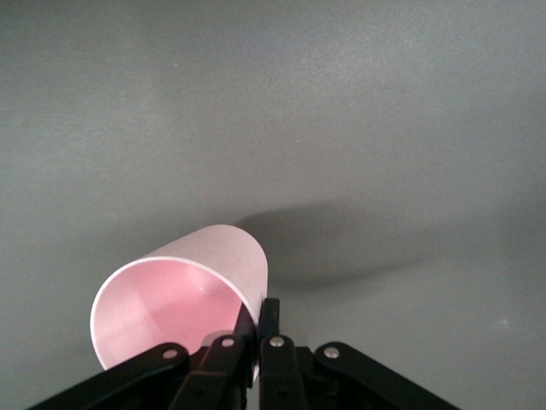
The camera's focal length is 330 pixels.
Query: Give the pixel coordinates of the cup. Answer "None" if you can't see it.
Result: (196, 291)
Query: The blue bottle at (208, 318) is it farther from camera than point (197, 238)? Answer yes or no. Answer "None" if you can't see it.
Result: None
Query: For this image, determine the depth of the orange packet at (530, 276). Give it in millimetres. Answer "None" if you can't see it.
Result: None
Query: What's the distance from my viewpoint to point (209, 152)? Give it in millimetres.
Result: 231
